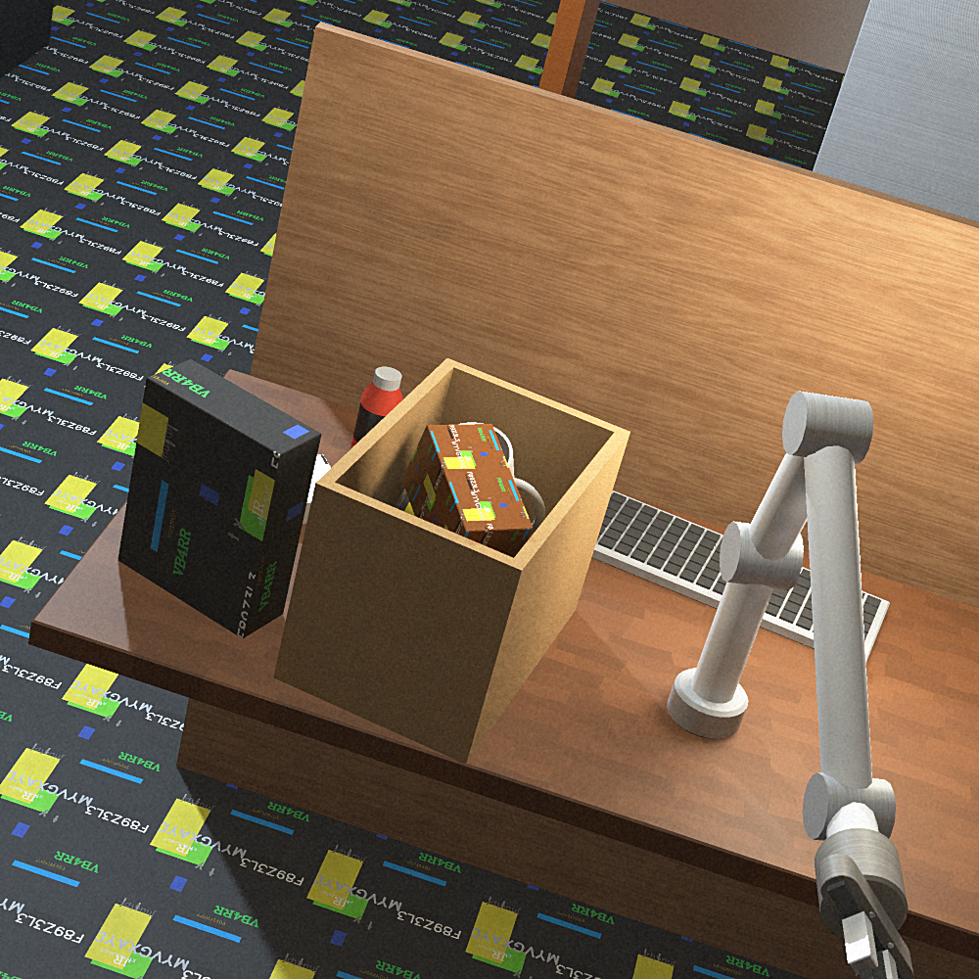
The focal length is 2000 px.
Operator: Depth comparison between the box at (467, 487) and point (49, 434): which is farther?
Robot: Comparing point (49, 434) and the box at (467, 487), the more distant object is point (49, 434).
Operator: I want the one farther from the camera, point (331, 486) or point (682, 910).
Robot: From the camera's viewpoint, the farther of point (331, 486) and point (682, 910) is point (682, 910).
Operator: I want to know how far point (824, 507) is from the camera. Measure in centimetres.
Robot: The z-distance from the camera to point (824, 507) is 172 cm.
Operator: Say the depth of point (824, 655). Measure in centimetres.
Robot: In camera coordinates, point (824, 655) has a depth of 171 cm.
